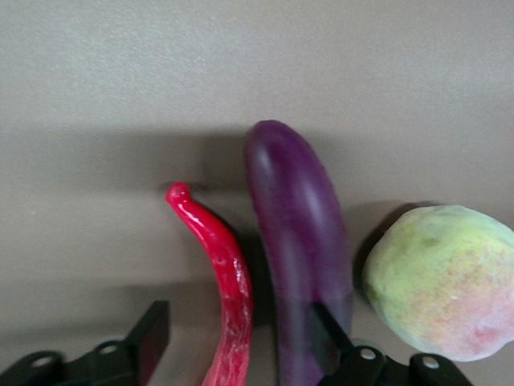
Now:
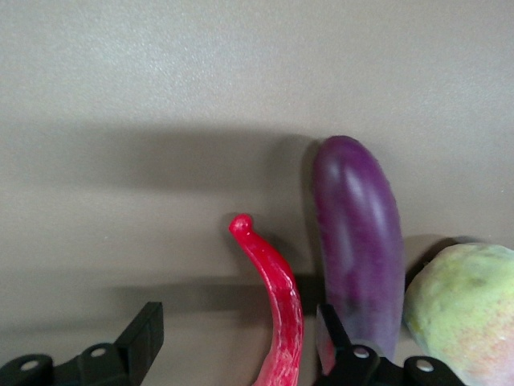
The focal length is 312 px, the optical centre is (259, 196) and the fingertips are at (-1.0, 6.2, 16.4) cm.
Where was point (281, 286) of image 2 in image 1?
[224, 258]
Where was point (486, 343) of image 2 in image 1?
[438, 305]
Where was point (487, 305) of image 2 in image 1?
[439, 264]
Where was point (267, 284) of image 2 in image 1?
[209, 255]
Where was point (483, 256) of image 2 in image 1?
[439, 216]
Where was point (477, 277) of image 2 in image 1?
[430, 237]
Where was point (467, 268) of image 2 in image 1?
[421, 230]
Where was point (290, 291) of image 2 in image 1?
[234, 263]
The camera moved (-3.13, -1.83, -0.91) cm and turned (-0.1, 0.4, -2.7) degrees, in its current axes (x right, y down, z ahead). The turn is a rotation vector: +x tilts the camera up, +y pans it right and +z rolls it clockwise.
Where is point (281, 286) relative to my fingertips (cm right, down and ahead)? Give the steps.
Match in image 1: (224, 258)
Lens distortion: small
Without the rotation = (224, 258) rotated by (0.1, -0.4, 2.7) degrees = (219, 256)
Shift in x = 219 − 281 = -62 px
Pixels from centre = 219 − 259 = -40 px
Depth = (focal length × move right − pixels from centre × move ahead) ÷ shift = (312 × (-3.13) − (-40) × (-0.91)) ÷ (-62) = (-976.56 − 36.4) ÷ (-62) = -1012.96 ÷ (-62) = 16.3 cm
Right of the camera = (x − centre x) × depth ÷ focal length = (281 − 259) × 16.3 ÷ 312 = 1.1 cm
Down from the camera = (y − centre y) × depth ÷ focal length = (286 − 196) × 16.3 ÷ 312 = 4.7 cm
Offset = (right, down, depth) − fingertips = (1.1, 4.7, 16.3) − (-1.0, 6.2, 16.4) = (2.1, -1.5, -0.1) cm
If I closed now, would that point be between the fingertips? maybe
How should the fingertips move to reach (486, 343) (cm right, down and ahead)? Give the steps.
Match in image 1: (438, 305)
Lens distortion: small
Without the rotation = (438, 305) rotated by (0.1, -0.4, 2.7) degrees = (430, 312)
Shift in x = 430 − 486 = -56 px
Pixels from centre = 430 − 259 = 171 px
Depth = (focal length × move right − pixels from centre × move ahead) ÷ shift = (312 × (-3.13) − 171 × (-0.91)) ÷ (-56) = (-976.56 − (-155.61)) ÷ (-56) = -820.95 ÷ (-56) = 14.7 cm
Right of the camera = (x − centre x) × depth ÷ focal length = (486 − 259) × 14.7 ÷ 312 = 10.7 cm
Down from the camera = (y − centre y) × depth ÷ focal length = (343 − 196) × 14.7 ÷ 312 = 6.9 cm
Offset = (right, down, depth) − fingertips = (10.7, 6.9, 14.7) − (-1.0, 6.2, 16.4) = (11.7, 0.7, -1.7) cm
If I closed now, would that point be between the fingertips? no
